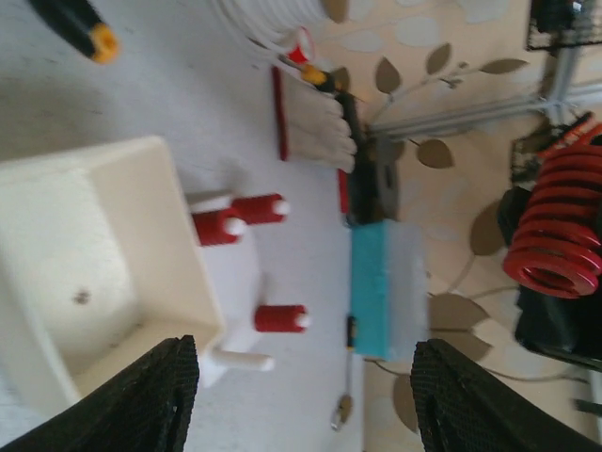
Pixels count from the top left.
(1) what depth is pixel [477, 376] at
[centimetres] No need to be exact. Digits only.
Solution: 7
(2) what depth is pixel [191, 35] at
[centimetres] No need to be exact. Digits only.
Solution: 37
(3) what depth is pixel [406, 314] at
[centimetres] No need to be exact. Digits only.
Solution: 66
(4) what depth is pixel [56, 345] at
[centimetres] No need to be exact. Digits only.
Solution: 23
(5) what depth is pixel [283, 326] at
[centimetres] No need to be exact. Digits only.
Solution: 38
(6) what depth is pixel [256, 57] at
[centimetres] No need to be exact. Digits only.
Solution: 47
